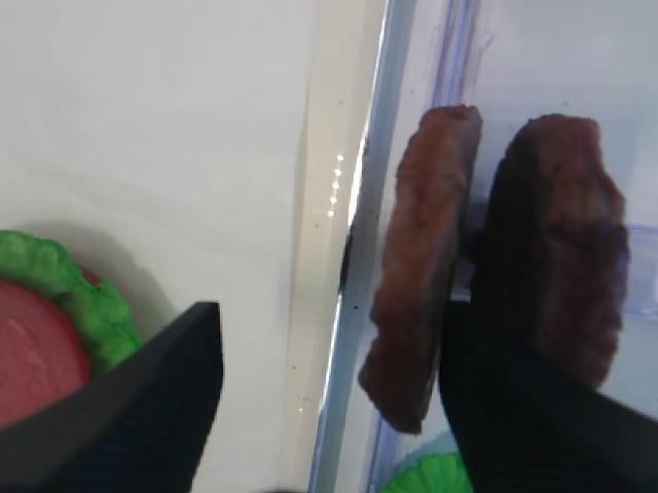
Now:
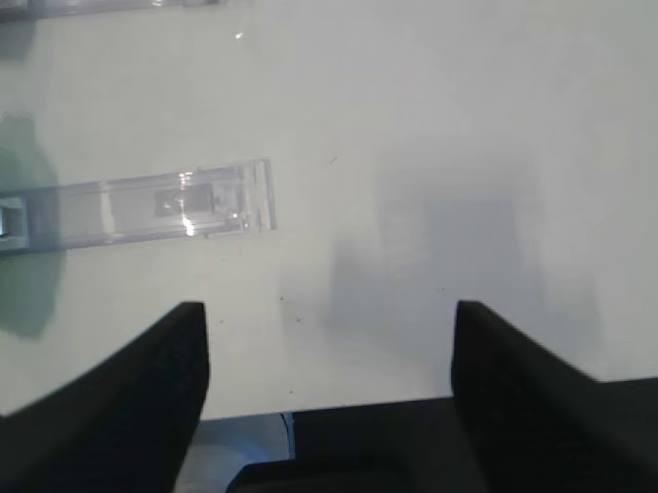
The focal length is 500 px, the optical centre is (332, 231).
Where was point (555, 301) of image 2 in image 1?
out of view
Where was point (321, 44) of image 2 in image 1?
out of view
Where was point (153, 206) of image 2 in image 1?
out of view
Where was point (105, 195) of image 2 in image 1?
out of view
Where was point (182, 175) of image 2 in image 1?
out of view
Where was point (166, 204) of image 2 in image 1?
out of view
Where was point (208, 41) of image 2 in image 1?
out of view
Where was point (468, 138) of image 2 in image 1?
out of view
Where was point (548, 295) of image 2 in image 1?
out of view
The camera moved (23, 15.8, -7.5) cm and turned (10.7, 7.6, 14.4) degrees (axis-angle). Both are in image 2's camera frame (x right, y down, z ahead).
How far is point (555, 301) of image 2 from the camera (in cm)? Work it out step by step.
Same point in image 1: out of view, so can't triangulate
Estimated depth ≈ 27.4 cm
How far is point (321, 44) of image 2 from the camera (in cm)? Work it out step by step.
Same point in image 1: out of view, so can't triangulate
Estimated depth ≈ 27.3 cm
